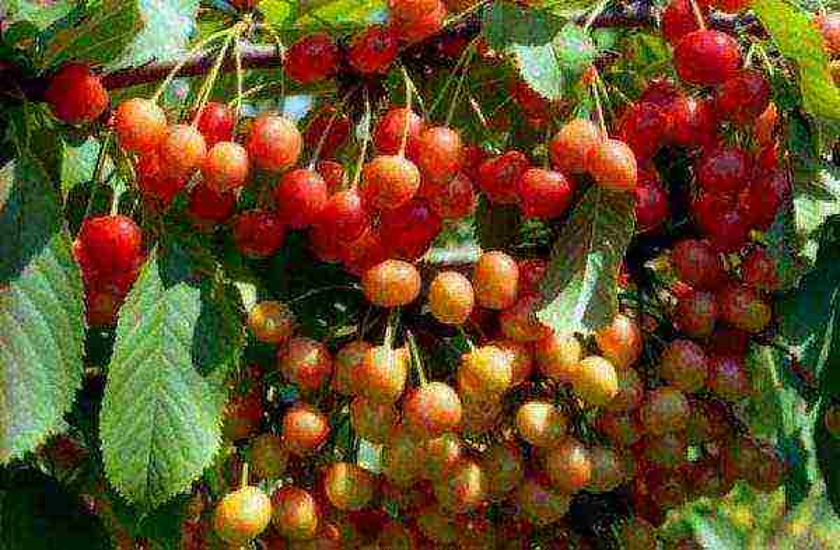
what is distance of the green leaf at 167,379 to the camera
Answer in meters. Approximately 0.614 meters.
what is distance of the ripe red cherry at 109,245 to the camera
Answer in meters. Approximately 0.620 meters.
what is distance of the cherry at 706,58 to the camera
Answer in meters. Approximately 0.621 meters.
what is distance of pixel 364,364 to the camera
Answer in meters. Approximately 0.624 meters.
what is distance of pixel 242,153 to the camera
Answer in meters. Approximately 0.623 meters.
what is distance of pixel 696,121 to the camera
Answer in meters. Approximately 0.637 meters.
